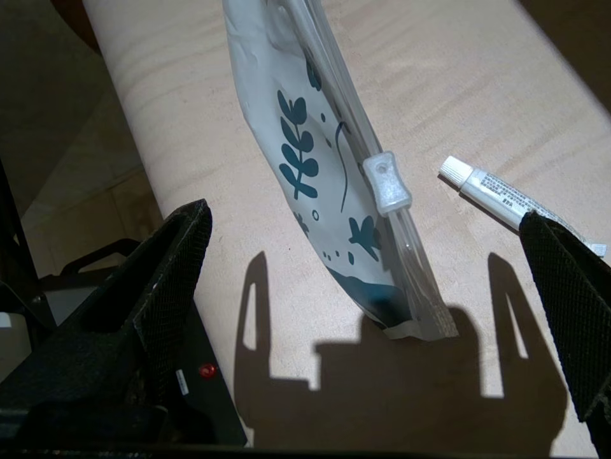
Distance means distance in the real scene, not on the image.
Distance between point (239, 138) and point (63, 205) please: About 114.2 cm apart.
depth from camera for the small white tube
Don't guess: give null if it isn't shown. 16.8 cm or so.
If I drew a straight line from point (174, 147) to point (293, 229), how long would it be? Approximately 8.2 cm.
